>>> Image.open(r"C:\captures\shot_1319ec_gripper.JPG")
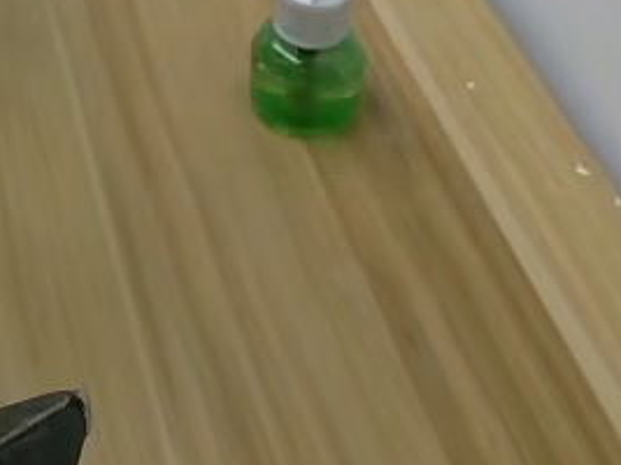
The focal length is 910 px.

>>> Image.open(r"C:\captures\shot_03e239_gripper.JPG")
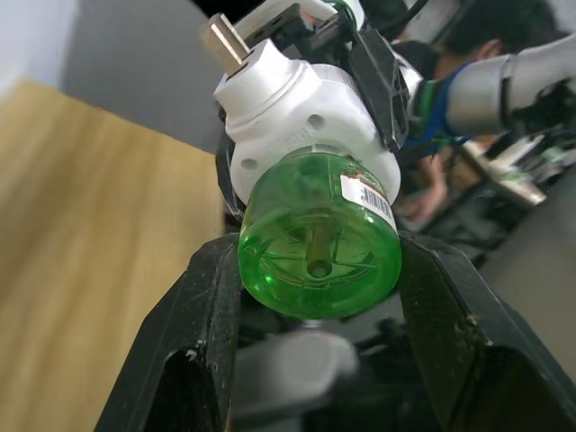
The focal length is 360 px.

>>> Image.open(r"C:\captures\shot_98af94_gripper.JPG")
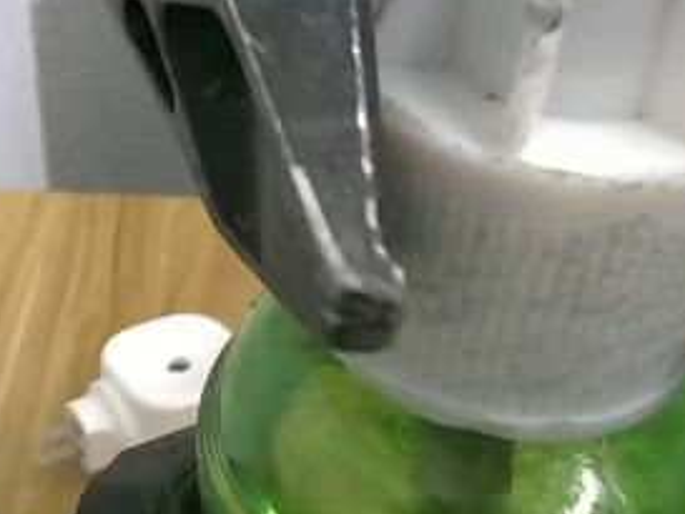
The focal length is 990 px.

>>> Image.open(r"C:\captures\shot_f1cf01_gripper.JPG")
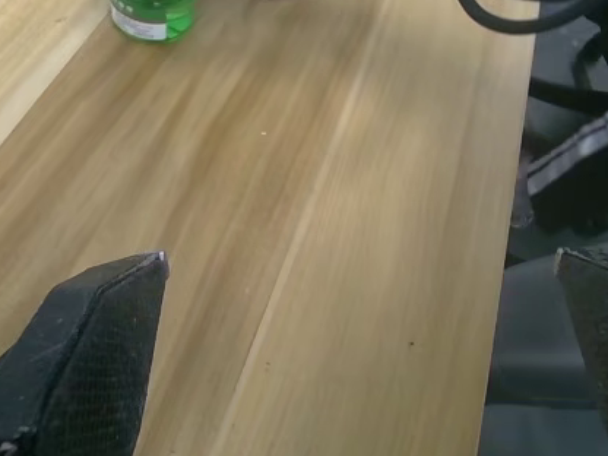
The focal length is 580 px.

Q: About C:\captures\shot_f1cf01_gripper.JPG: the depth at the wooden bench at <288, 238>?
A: The depth is 269mm.
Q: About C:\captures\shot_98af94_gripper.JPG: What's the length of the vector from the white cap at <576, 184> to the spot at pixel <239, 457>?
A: Around 30mm.
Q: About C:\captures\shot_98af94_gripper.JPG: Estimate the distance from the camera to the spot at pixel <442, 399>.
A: It's roughly 60mm from the lens.
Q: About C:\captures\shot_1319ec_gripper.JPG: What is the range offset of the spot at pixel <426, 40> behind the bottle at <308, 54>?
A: Looks like 75mm.
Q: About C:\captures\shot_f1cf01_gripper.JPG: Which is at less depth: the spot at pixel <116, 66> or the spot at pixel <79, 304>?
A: The spot at pixel <79, 304> sits closer.
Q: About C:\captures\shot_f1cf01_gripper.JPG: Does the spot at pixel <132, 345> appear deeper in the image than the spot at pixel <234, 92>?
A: nope
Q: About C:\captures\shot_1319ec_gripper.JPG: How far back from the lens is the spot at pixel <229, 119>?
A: 400mm.
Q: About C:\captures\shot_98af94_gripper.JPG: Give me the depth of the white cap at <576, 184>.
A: Estimated at 55mm.
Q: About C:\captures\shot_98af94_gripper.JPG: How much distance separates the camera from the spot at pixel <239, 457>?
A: Looks like 68mm.
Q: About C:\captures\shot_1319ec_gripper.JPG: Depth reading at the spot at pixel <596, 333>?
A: Estimated at 341mm.
